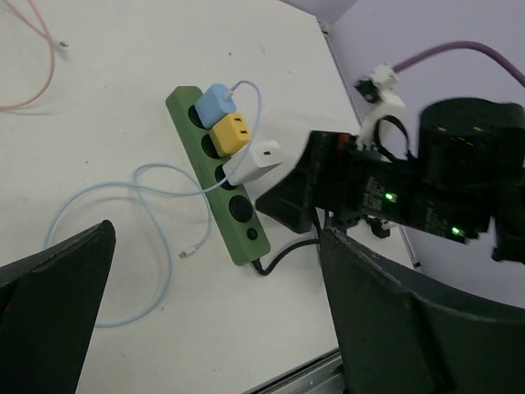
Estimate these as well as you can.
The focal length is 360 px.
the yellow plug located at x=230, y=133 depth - 0.442 metres
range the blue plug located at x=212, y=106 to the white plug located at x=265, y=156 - 0.094 metres
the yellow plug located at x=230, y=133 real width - 0.048 metres
